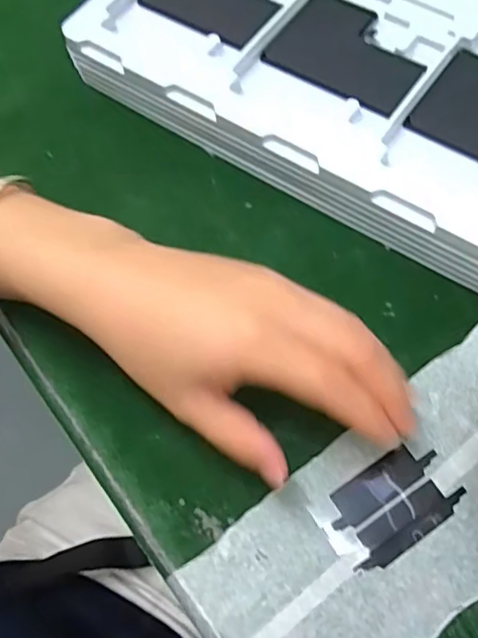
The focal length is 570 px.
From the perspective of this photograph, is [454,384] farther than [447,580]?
Yes

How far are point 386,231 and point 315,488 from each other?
138 mm

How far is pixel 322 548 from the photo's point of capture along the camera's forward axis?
25.4 cm

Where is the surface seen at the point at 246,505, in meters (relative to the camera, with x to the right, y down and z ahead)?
(0.004, 0.086, 0.266)

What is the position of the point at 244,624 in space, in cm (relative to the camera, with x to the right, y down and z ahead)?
(0.3, 13.1, 24.6)

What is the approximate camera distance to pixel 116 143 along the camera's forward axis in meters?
0.38

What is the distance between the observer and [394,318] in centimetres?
29.7

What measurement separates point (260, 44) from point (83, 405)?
0.760 feet

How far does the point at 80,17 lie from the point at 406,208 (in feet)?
0.78

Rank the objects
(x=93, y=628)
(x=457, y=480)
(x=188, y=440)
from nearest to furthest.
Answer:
1. (x=457, y=480)
2. (x=188, y=440)
3. (x=93, y=628)

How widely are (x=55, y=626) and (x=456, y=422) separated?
0.22 meters

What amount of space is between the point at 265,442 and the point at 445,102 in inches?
8.54

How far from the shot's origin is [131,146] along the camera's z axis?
1.225 ft

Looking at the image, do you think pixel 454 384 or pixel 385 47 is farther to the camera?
pixel 385 47

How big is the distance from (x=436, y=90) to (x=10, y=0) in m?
0.33

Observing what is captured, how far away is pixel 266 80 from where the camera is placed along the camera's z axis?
13.67 inches

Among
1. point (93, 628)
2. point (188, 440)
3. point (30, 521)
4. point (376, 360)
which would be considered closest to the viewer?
point (376, 360)

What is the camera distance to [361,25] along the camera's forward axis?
34.8 centimetres

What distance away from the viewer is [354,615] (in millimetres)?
240

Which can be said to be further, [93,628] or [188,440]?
[93,628]

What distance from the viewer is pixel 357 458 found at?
268 millimetres

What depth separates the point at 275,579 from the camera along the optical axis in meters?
0.25

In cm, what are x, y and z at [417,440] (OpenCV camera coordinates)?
(8.6, 5.8, 26.5)
